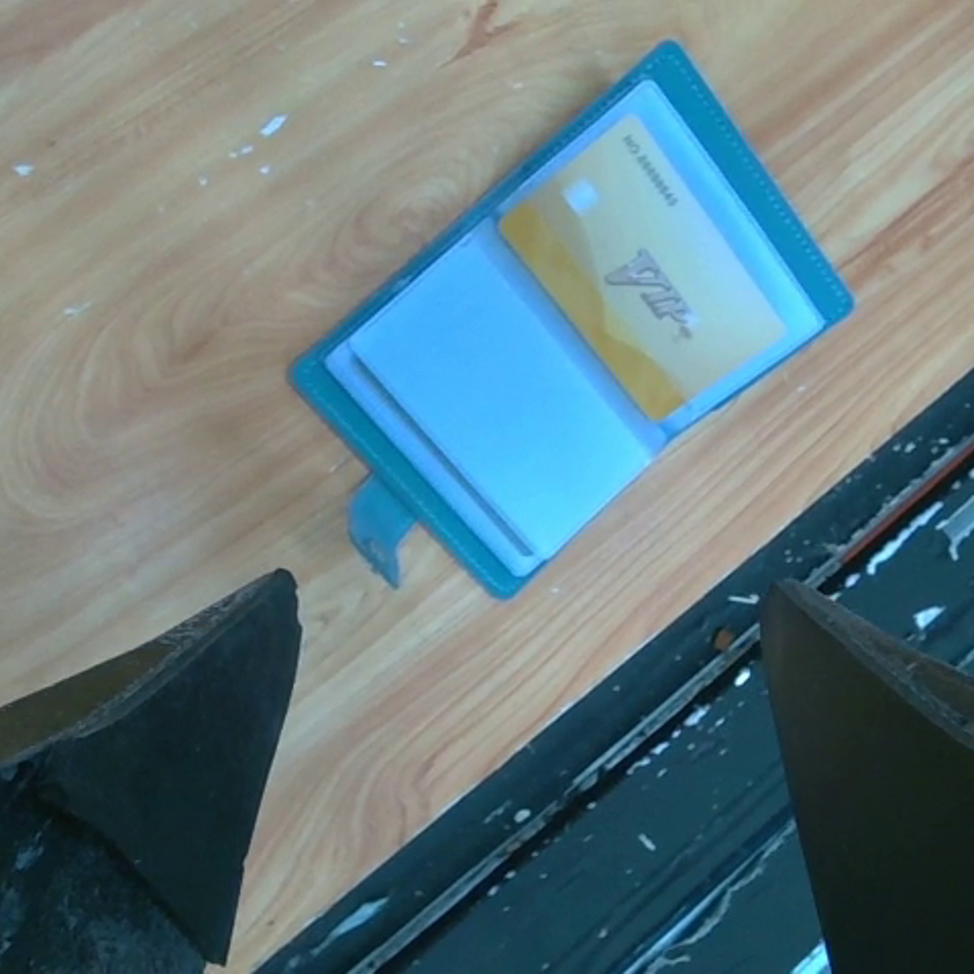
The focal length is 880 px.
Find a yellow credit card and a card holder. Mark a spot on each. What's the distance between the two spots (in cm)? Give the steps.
Yellow credit card: pixel (614, 239), depth ≈ 27.6 cm
Card holder: pixel (506, 384), depth ≈ 28.1 cm
Offset in the image plane ≈ 5.6 cm
Depth offset = 28.1 - 27.6 = 0.5 cm
Distance = sqrt(offset in the image plane^2 + depth offset^2) = sqrt(5.6^2 + 0.5^2) = 5.6 cm
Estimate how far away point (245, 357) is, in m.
0.268
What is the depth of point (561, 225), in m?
0.276
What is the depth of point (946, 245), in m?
0.341
